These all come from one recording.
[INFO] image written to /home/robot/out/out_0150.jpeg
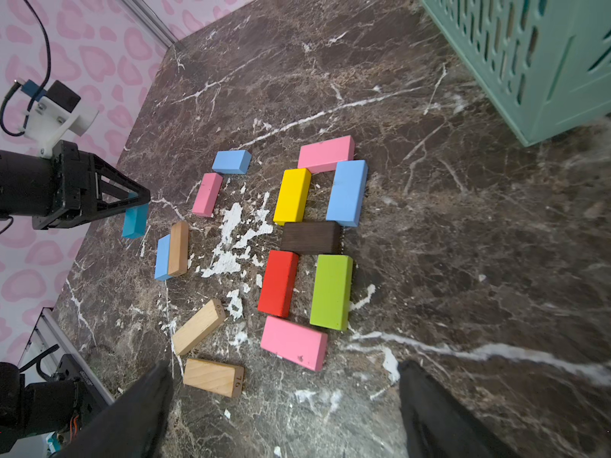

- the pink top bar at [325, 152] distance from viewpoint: 28.3 cm
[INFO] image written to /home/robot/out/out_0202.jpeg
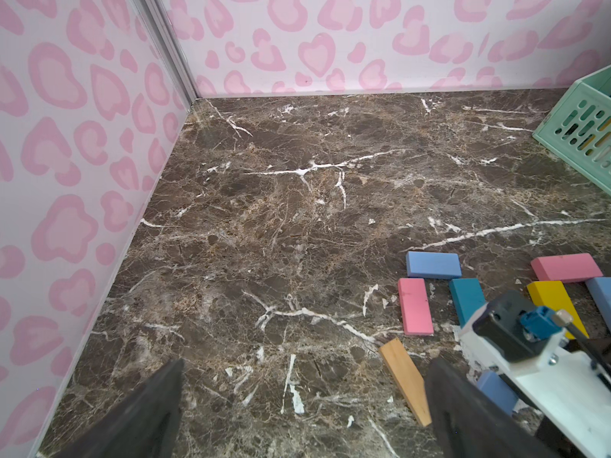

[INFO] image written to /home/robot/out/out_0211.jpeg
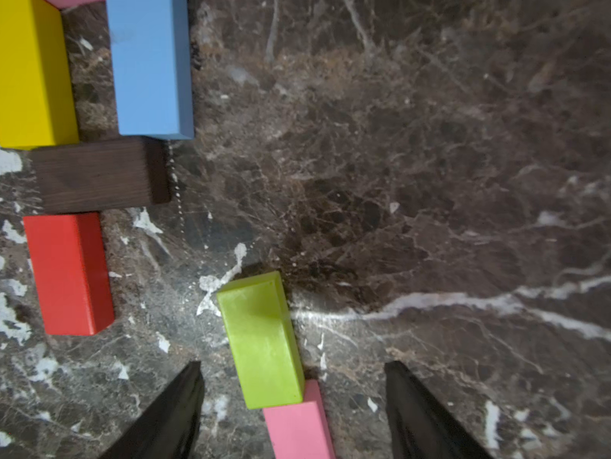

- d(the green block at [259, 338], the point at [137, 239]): 8.3 cm
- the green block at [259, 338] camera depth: 12.3 cm
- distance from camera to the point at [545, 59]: 11.0 cm
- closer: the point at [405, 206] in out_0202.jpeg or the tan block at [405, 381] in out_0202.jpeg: The tan block at [405, 381] in out_0202.jpeg
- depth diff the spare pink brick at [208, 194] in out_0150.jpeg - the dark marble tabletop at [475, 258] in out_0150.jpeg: 15.9 cm
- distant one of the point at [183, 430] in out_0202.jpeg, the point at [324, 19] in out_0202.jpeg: The point at [324, 19] in out_0202.jpeg
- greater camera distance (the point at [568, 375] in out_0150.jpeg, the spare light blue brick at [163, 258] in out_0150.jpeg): The spare light blue brick at [163, 258] in out_0150.jpeg
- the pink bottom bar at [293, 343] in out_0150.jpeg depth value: 23.1 cm
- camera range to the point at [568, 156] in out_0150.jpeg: 19.8 cm
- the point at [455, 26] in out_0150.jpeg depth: 25.1 cm
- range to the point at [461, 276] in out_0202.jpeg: 31.5 cm
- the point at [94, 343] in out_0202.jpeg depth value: 32.6 cm
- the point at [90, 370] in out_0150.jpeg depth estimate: 39.1 cm
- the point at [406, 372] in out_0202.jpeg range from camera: 27.0 cm
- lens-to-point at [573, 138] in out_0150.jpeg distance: 20.0 cm
